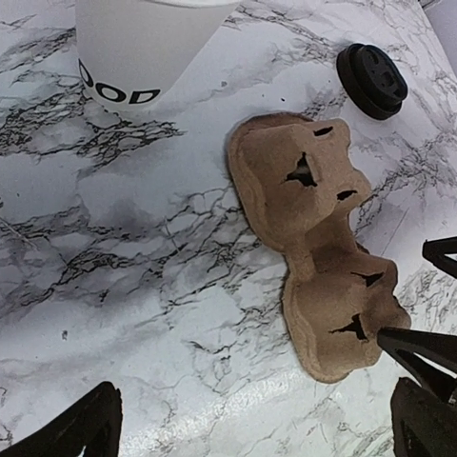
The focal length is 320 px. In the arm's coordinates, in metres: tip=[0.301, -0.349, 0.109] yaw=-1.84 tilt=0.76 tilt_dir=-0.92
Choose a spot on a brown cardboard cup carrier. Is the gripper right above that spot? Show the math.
Brown cardboard cup carrier: pixel (300, 188)
Spot straight below the gripper: (171, 348)
Offset right in the picture ≈ 0.069 m
Offset up in the picture ≈ 0.096 m
Picture right, in the arm's axes = (cos(yaw), sin(yaw)) = (cos(-1.84), sin(-1.84)) = (-0.266, -0.964)
Picture up, in the arm's axes = (-sin(yaw), cos(yaw)) = (0.964, -0.266)
Move = offset right × picture right + offset up × picture up = 0.069 × (-0.266, -0.964) + 0.096 × (0.964, -0.266) = (0.074, -0.092) m
New position = tip + move = (0.301, -0.349) + (0.074, -0.092) = (0.375, -0.441) m
Length of the move = √(0.074² + (-0.092)²) = 0.118 m
Lined up (within 0.02 m)? 0.118 ≥ 0.02, so no
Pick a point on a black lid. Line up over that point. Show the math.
Black lid: pixel (372, 80)
Spot straight below the gripper: (171, 348)
Offset right in the picture ≈ 0.178 m
Offset up in the picture ≈ 0.227 m
Picture right, in the arm's axes = (cos(yaw), sin(yaw)) = (cos(-1.84), sin(-1.84)) = (-0.266, -0.964)
Picture up, in the arm's axes = (-sin(yaw), cos(yaw)) = (0.964, -0.266)
Move = offset right × picture right + offset up × picture up = 0.178 × (-0.266, -0.964) + 0.227 × (0.964, -0.266) = (0.171, -0.232) m
New position = tip + move = (0.301, -0.349) + (0.171, -0.232) = (0.472, -0.581) m
Length of the move = √(0.171² + (-0.232)²) = 0.288 m
Lined up before moving (within 0.02 m)? 0.288 ≥ 0.02, so no
